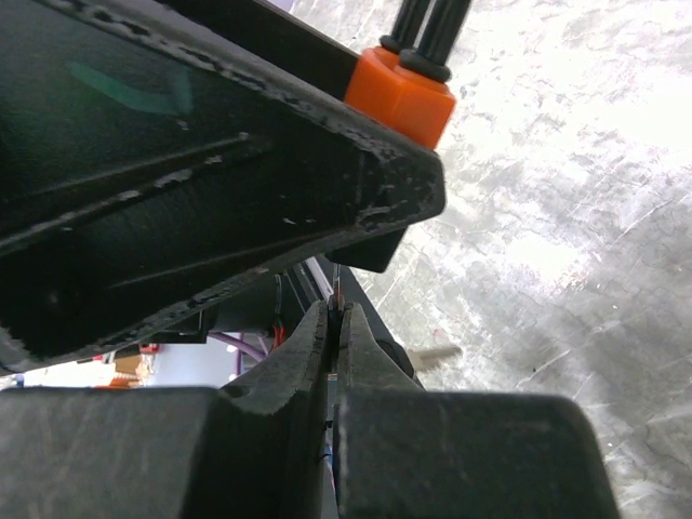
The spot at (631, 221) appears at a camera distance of 16.7 cm.
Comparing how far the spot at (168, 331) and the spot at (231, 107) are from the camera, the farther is the spot at (168, 331).
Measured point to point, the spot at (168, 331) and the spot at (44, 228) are 25.7 cm apart.
